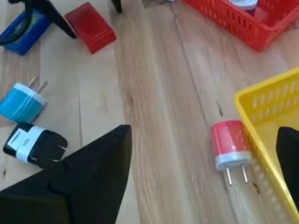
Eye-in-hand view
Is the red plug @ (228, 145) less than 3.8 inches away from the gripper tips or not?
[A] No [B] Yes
A
